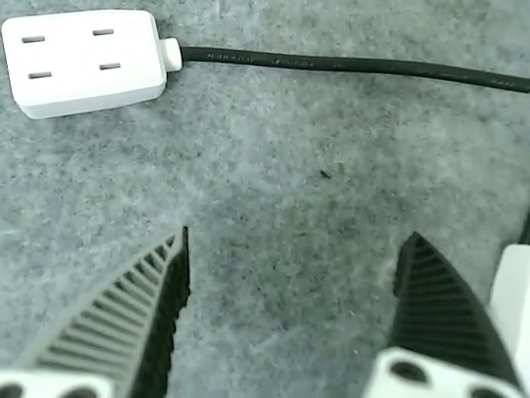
Q: Would the white plug near x=75, y=63 go between two walls 3 inches apart?
A: Yes
Q: Measure longest side of the white plug near x=75, y=63. Report lengths in inches. Roughly is fine. Number only.
A: 2
Q: Guess how far the white plug near x=75, y=63 is from the lens. Report lengths in inches. Roughly is fine. Number only.
A: 6
